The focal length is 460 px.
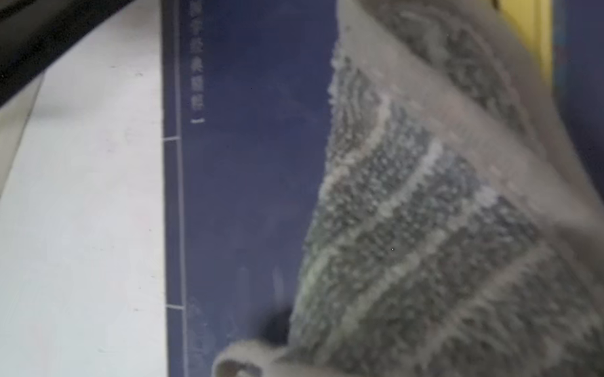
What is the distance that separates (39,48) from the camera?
0.124 metres

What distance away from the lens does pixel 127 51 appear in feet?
0.547

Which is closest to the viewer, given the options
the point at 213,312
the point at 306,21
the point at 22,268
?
the point at 306,21

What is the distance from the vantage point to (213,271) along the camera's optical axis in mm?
144

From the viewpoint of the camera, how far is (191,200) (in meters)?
0.150

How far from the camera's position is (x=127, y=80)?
16.8 centimetres

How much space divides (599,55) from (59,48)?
0.415 ft

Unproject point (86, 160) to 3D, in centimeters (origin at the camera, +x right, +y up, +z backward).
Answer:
(-7.8, 0.9, -18.3)

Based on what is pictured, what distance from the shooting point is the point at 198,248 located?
148mm

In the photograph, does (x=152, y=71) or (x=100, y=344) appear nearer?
(x=152, y=71)

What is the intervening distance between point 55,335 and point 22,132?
0.079 m

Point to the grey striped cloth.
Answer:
(455, 226)

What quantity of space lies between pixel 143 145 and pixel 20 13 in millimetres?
50

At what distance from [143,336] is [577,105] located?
15.0cm

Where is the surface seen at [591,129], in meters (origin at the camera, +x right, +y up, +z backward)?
(0.058, 0.011, -0.084)

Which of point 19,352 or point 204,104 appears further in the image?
point 19,352

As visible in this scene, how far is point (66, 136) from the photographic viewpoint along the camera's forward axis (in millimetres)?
190

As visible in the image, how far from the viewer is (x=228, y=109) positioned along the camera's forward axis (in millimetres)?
140
